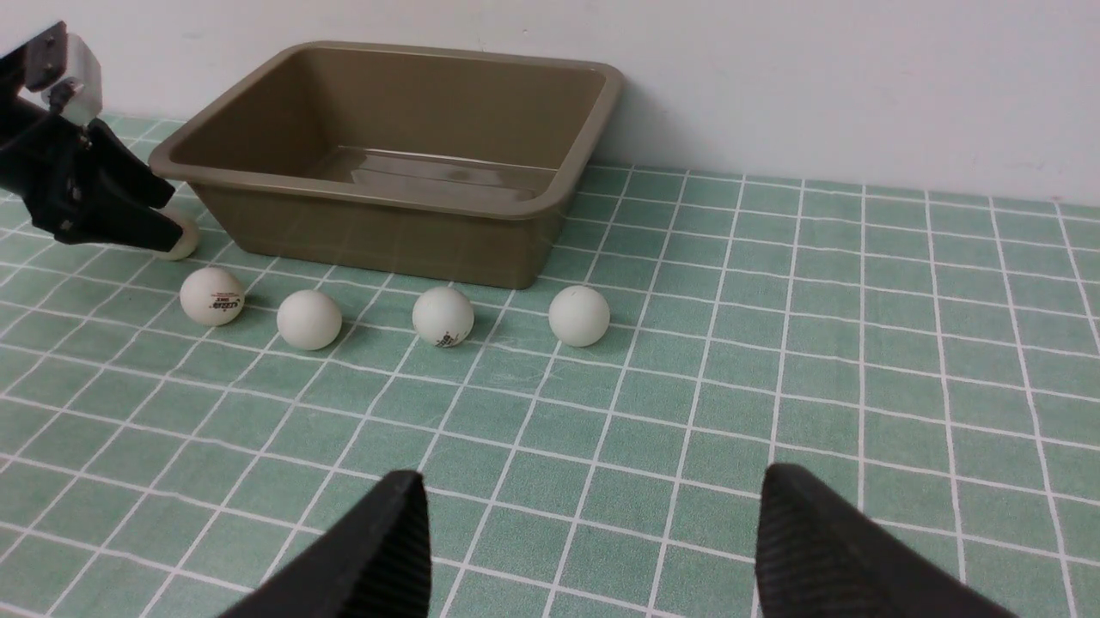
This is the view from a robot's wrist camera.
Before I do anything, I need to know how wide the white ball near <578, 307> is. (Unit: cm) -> 3.9 cm.
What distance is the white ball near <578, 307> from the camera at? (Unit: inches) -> 19.5 in.
